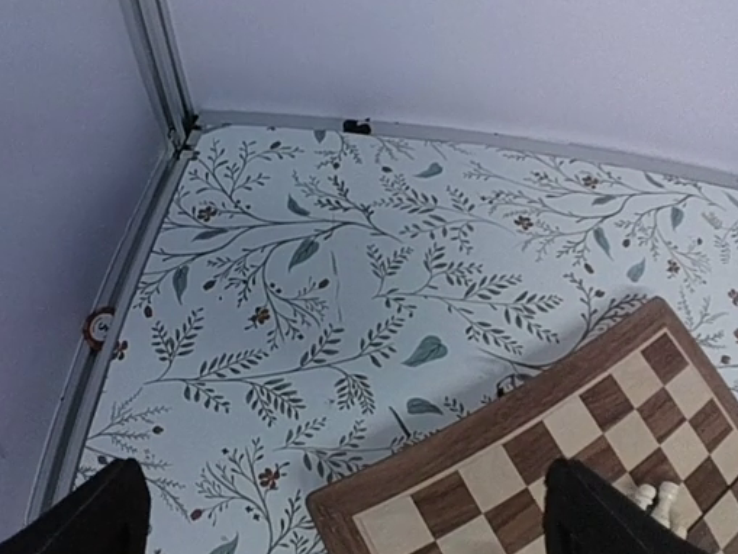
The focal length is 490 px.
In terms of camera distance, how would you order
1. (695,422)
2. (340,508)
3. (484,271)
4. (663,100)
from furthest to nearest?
(663,100) → (484,271) → (695,422) → (340,508)

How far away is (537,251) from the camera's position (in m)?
0.378

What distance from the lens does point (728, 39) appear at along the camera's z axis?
33.5cm

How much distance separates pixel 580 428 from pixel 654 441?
0.055m

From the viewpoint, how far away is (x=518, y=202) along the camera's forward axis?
40.4 centimetres

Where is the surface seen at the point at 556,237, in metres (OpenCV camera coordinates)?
(0.154, -0.031, 0.386)

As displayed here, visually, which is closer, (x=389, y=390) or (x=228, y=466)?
(x=228, y=466)

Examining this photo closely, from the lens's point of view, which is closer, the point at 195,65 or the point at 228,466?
the point at 228,466

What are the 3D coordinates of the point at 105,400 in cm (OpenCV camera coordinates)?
(-17.9, 8.8, 30.0)

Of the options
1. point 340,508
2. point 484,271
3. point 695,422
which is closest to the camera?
point 340,508

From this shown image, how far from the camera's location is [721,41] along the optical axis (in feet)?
1.110

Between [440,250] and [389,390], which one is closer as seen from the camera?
[389,390]

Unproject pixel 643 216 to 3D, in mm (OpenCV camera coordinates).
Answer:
(251, -51, 403)

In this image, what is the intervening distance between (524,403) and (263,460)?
16.3 centimetres

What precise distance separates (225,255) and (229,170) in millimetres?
91

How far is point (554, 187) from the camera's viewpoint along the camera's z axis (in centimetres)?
41.5

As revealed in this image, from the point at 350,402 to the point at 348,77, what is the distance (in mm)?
291

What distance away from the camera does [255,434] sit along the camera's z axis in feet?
0.971

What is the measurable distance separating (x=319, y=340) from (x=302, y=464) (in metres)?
0.086

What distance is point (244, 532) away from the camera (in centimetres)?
26.3

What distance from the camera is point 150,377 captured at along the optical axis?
0.311m

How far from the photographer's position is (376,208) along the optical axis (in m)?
0.396

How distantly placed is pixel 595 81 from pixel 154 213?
0.415 meters
